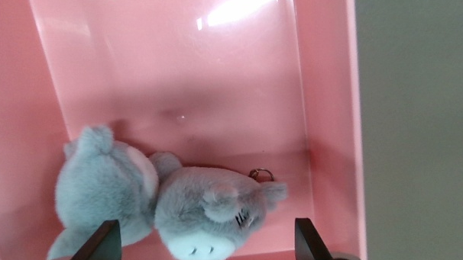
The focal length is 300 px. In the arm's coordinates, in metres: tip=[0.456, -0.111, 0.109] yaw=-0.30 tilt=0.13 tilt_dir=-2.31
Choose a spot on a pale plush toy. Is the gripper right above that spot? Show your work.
Pale plush toy: at (211, 209)
Spot straight below the gripper: (216, 178)
Gap right in the image ≈ -0.002 m
Gap up in the image ≈ -0.013 m
Image right, in the arm's axes = (cos(yaw), sin(yaw)) = (cos(-0.30), sin(-0.30)) = (0.955, -0.296)
Image up, in the arm's axes = (-sin(yaw), cos(yaw)) = (0.296, 0.955)
Move = gap right × image right + gap up × image up = -0.002 × (0.955, -0.296) + (-0.013) × (0.296, 0.955) = (-0.006, -0.012) m
New position = tip + move = (0.456, -0.111) + (-0.006, -0.012) = (0.450, -0.123) m
Length of the move = √((-0.006)² + (-0.012)²) = 0.013 m
Lined up (within 0.02 m)? 0.013 < 0.02, so yes
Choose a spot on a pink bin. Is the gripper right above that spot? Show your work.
Pink bin: at (207, 43)
Spot straight below the gripper: (216, 178)
Gap right in the image ≈ -0.009 m
Gap up in the image ≈ 0.099 m
Image right, in the arm's axes = (cos(yaw), sin(yaw)) = (cos(-0.30), sin(-0.30)) = (0.955, -0.296)
Image up, in the arm's axes = (-sin(yaw), cos(yaw)) = (0.296, 0.955)
Move = gap right × image right + gap up × image up = -0.009 × (0.955, -0.296) + 0.099 × (0.296, 0.955) = (0.021, 0.097) m
New position = tip + move = (0.456, -0.111) + (0.021, 0.097) = (0.477, -0.014) m
Length of the move = √(0.021² + 0.097²) = 0.099 m
Lined up (within 0.02 m)? 0.099 ≥ 0.02, so no
